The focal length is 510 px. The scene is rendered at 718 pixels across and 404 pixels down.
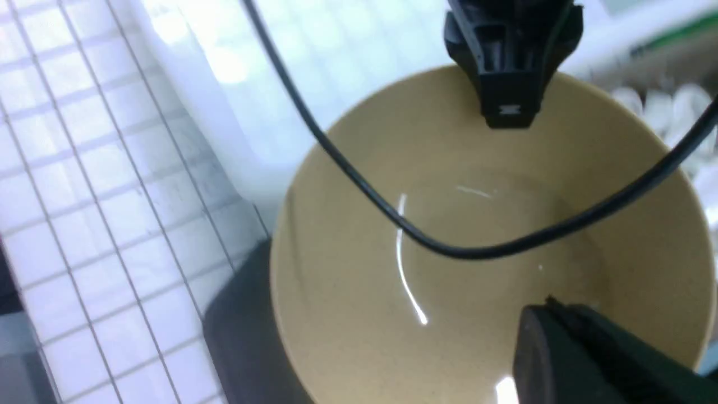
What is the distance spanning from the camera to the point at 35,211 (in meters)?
0.430

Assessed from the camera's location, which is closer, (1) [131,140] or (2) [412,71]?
(1) [131,140]

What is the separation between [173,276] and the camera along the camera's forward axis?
0.437 meters

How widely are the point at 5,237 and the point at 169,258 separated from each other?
0.431ft

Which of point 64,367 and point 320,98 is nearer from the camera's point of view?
point 64,367

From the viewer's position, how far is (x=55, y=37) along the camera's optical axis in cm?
47.4

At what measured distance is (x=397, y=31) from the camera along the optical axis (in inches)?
21.17

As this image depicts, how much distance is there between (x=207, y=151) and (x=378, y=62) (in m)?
0.194

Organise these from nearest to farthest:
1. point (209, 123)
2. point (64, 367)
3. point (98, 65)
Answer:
point (209, 123), point (64, 367), point (98, 65)

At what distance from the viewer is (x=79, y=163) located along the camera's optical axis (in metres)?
0.448

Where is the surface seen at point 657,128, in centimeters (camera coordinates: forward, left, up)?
(47.6, -26.8, 7.7)

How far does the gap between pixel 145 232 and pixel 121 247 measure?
2.3cm

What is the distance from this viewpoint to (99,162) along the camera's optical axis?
1.480ft

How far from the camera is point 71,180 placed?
0.443 m

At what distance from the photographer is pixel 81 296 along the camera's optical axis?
420 millimetres

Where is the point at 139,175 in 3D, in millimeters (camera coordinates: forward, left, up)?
(454, 204, 32)

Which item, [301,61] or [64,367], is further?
[301,61]

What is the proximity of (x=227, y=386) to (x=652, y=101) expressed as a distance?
465mm

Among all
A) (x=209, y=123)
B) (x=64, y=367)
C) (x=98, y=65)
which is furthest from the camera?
(x=98, y=65)

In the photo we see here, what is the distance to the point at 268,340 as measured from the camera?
1.421 ft

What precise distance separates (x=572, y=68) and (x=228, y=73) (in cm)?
30.9

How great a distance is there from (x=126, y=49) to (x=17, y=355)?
0.928 feet

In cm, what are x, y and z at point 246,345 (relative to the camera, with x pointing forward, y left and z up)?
(42.9, 10.3, -11.3)
